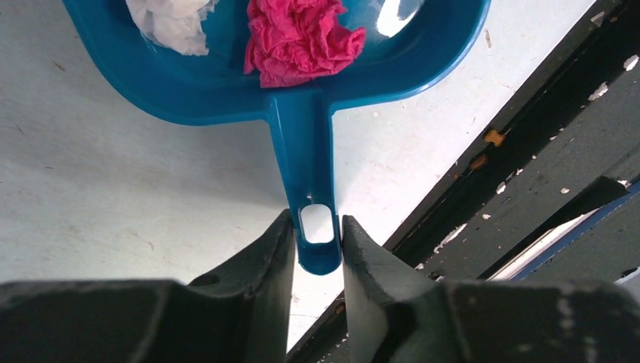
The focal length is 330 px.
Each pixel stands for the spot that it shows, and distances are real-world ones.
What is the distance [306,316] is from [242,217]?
0.09 meters

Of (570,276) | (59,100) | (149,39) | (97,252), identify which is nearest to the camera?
(149,39)

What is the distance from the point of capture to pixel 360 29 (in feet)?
0.32

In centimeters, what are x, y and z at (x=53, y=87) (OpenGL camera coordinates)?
(-10.0, 3.5, -12.0)

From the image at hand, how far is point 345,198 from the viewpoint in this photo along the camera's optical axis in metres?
0.16

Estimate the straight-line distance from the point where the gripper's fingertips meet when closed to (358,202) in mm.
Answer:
24

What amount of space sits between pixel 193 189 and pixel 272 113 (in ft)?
0.22

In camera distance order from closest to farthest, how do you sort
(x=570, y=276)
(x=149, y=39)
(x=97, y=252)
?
(x=149, y=39)
(x=97, y=252)
(x=570, y=276)

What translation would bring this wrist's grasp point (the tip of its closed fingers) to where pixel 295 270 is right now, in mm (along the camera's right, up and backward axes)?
(-14, -32, -37)

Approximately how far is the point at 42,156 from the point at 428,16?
163 millimetres

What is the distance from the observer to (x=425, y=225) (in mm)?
178

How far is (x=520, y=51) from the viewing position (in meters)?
0.12

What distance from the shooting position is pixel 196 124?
10.1cm

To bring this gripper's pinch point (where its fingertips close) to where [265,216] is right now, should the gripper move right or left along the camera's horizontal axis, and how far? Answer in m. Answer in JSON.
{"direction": "left", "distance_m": 0.027}

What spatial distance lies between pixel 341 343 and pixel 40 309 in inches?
8.98

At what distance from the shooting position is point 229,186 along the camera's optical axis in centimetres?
15.0

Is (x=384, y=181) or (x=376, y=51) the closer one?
(x=376, y=51)

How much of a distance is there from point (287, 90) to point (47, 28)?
8.4 centimetres

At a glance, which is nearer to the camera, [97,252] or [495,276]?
[97,252]

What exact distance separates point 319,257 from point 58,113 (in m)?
0.12

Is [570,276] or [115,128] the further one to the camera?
[570,276]

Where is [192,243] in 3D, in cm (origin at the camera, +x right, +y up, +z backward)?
(-6.8, -3.2, -17.0)

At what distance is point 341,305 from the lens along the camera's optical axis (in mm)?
221

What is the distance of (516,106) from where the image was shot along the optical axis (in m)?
0.14

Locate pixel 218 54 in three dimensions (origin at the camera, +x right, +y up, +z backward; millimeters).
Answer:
(-35, 44, -111)

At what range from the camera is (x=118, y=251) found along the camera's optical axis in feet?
0.56

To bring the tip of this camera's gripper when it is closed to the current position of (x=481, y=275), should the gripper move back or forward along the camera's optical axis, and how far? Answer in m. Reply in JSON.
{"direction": "forward", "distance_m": 0.046}
